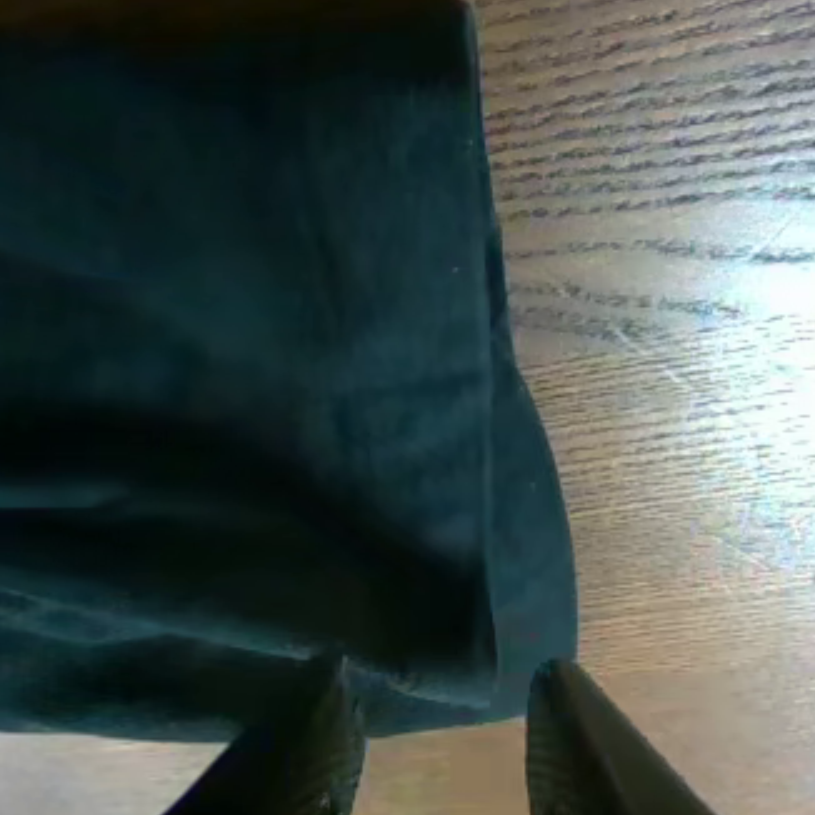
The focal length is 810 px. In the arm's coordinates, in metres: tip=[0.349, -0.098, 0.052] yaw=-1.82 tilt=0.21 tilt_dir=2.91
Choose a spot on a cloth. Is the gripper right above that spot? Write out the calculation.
Cloth: pixel (103, 453)
Spot straight below the gripper: (443, 421)
Error right in the picture ≈ -0.058 m
Error up in the picture ≈ -0.007 m
Picture right, in the arm's axes = (cos(yaw), sin(yaw)) = (cos(-1.82), sin(-1.82)) = (-0.247, -0.969)
Picture up, in the arm's axes = (-sin(yaw), cos(yaw)) = (0.969, -0.247)
Move = error right × picture right + error up × picture up = -0.058 × (-0.247, -0.969) + (-0.007) × (0.969, -0.247) = (0.008, 0.058) m
Target = tip + move = (0.349, -0.098) + (0.008, 0.058) = (0.357, -0.040) m
Length of the move = √(0.008² + 0.058²) = 0.059 m
Lined up (within 0.02 m)? 0.059 ≥ 0.02, so no
